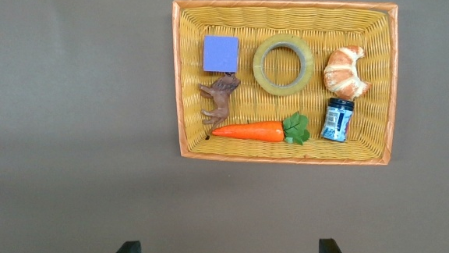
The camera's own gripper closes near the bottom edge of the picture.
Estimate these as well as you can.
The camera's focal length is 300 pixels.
- Before grasping the tape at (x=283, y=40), what lateral and vertical alignment move is needed (millimetres)? Roughly is fine. Number only. Count right and down as positive.
= 72, -184
- find the forward offset of the tape from the fingertips along the approach axis
Measure in millimetres. Roughly is fine. Number only.
= 402
